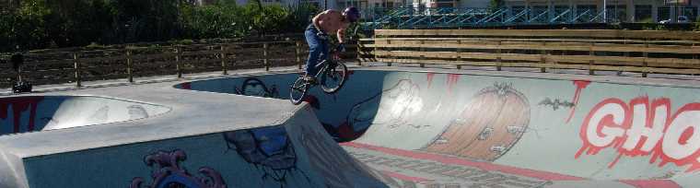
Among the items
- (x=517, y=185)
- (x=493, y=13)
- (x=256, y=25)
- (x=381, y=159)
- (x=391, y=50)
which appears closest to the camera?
(x=517, y=185)

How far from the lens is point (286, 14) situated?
36625 millimetres

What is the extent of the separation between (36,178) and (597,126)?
10200mm

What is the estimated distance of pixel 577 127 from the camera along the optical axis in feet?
48.4

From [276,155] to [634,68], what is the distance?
10.5 metres

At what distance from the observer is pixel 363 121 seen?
762 inches

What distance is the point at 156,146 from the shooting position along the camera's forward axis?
8.62 meters

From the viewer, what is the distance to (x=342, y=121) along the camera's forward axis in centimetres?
1995

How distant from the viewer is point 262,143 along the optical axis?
9508 millimetres

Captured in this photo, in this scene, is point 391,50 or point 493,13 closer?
point 391,50

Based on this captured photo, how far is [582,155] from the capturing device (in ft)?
46.3

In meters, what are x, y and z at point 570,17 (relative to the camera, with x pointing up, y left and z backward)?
(5.79, -16.80, -59.16)

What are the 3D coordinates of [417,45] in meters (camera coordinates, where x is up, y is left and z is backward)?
(1.39, -1.95, -22.41)

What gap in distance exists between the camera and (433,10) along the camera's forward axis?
2344 inches

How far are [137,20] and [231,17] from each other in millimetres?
10150

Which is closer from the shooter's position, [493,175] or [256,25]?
[493,175]

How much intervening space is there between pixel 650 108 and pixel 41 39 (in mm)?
23483

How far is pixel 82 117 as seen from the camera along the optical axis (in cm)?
1522

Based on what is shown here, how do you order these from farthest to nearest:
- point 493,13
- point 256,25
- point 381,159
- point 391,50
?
point 493,13, point 256,25, point 391,50, point 381,159

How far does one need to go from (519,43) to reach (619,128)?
5.82 metres

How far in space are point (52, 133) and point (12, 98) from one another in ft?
25.0

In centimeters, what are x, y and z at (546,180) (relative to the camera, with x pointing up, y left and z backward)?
(-148, -338, -1334)

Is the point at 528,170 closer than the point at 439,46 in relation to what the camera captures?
Yes
